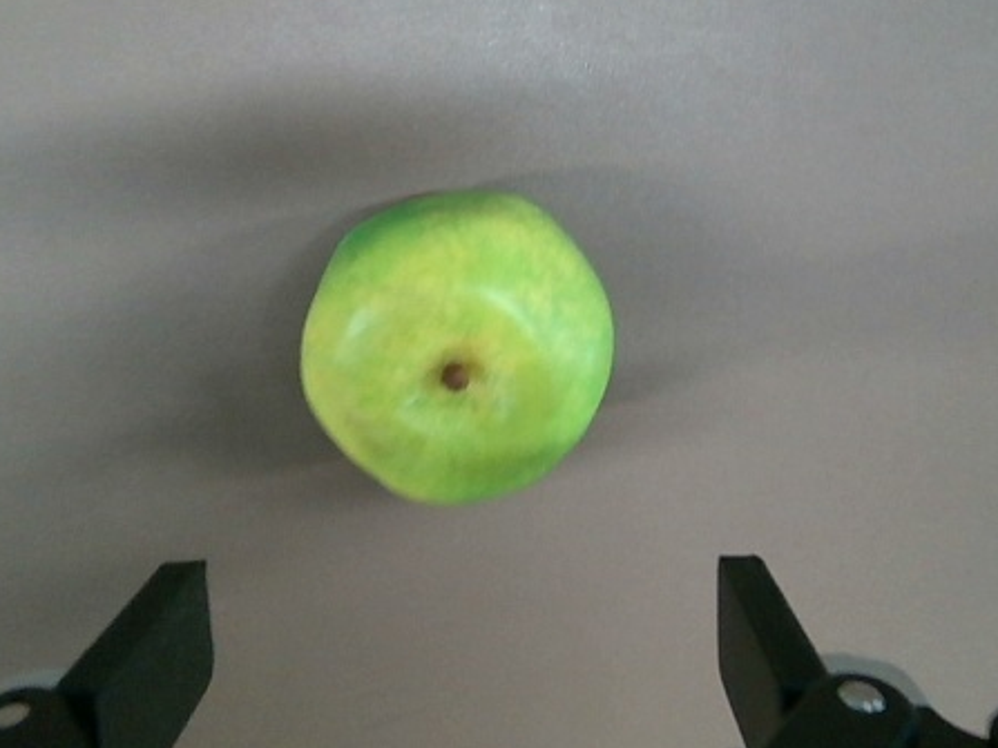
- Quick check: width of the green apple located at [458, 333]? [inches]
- Close to 3.1 inches.
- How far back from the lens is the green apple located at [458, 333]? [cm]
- That's 20.8 centimetres.
